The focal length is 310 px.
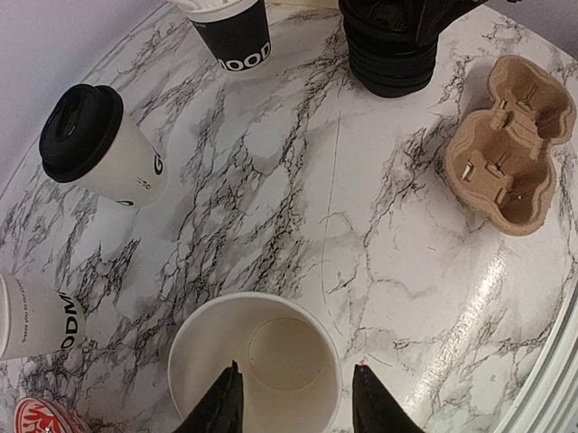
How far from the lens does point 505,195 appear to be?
0.238m

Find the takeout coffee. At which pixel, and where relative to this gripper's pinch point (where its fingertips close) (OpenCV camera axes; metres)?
(99,148), offset (-0.142, -0.107, 0.093)

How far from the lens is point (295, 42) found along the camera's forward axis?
1.086 ft

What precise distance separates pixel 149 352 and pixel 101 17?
1.706 feet

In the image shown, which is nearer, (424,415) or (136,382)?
(424,415)

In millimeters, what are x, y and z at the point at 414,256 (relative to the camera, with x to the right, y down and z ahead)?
(100, 28, 242)

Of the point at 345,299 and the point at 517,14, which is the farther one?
the point at 517,14

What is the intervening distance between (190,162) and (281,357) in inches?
8.19

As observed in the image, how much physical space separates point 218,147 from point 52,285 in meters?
0.264

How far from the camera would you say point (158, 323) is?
25.5 cm

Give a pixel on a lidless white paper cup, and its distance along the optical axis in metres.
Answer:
[271, 356], 0.233 metres

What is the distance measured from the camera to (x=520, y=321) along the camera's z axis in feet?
0.688

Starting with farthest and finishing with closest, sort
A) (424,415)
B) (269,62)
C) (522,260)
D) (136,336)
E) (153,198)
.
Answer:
1. (269,62)
2. (153,198)
3. (136,336)
4. (522,260)
5. (424,415)

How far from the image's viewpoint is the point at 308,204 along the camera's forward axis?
0.878 ft

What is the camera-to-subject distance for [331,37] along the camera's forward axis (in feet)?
1.071

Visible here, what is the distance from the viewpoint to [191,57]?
0.351m

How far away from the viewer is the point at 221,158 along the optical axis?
0.294m

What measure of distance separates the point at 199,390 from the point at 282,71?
318 mm

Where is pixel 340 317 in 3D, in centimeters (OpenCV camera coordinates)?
(3.7, 7.7, 23.6)
